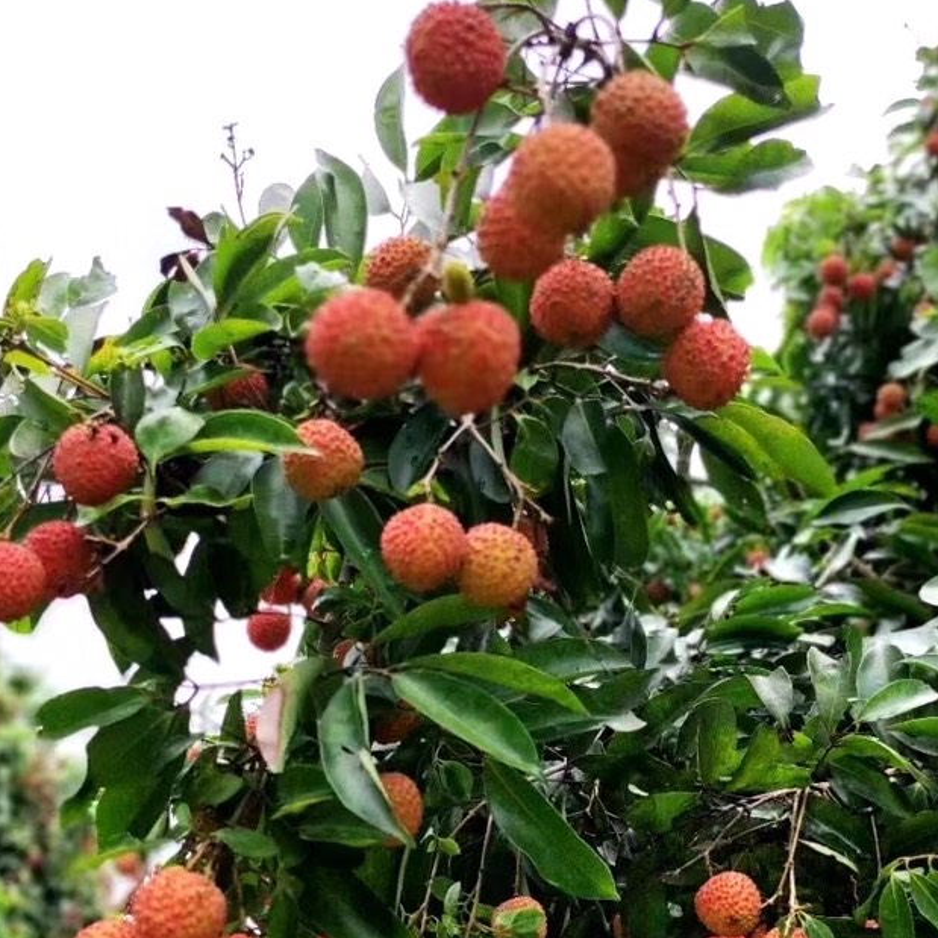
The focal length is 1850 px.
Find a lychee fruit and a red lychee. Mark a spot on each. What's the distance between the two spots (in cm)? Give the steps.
Lychee fruit: pixel (640, 126), depth ≈ 58.1 cm
Red lychee: pixel (469, 356), depth ≈ 54.9 cm
Offset across the image ≈ 9.4 cm
Depth offset = 58.1 - 54.9 = 3.2 cm
Distance = sqrt(offset across the image^2 + depth offset^2) = sqrt(9.4^2 + 3.2^2) = 9.9 cm
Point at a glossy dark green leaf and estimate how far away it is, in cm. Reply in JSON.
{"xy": [546, 837], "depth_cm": 68.9}
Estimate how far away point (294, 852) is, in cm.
67.0
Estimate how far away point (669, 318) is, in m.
0.639
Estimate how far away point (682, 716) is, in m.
0.814
